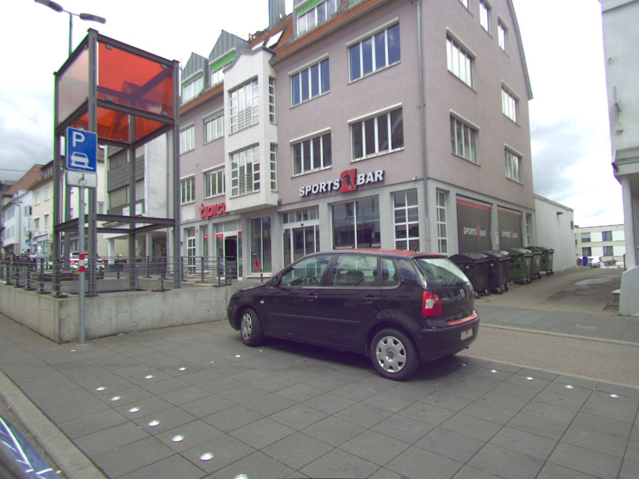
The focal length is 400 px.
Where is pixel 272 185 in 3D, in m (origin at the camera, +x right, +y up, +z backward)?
(-2.12, 2.39, -18.11)

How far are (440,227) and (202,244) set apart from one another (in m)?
14.0

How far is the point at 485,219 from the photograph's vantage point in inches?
654

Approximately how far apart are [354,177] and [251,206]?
214 inches

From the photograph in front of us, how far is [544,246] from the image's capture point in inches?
788

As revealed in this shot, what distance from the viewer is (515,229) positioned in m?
19.3

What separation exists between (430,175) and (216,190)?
1258 cm

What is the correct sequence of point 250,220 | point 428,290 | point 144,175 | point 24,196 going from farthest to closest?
point 24,196 → point 144,175 → point 250,220 → point 428,290

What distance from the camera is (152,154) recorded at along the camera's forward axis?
27.6m

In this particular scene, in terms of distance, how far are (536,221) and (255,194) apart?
50.5 feet

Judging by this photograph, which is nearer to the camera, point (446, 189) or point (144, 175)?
point (446, 189)

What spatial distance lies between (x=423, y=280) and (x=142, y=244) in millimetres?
33066

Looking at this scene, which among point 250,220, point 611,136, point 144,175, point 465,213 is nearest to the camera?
point 611,136

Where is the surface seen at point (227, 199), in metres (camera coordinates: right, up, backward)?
(-4.44, 1.86, -19.32)

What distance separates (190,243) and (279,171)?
372 inches

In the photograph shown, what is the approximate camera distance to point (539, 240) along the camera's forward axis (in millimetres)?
21896

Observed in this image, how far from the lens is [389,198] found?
1397 cm

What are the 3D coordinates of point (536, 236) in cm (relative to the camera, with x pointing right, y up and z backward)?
(1193, 13, -2160)

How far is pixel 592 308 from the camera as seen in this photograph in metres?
10.1

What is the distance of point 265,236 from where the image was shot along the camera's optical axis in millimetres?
20402

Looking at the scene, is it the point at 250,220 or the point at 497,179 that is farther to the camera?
the point at 250,220

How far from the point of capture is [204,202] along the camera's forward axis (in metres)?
22.1

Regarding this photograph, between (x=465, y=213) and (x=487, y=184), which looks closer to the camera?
(x=465, y=213)
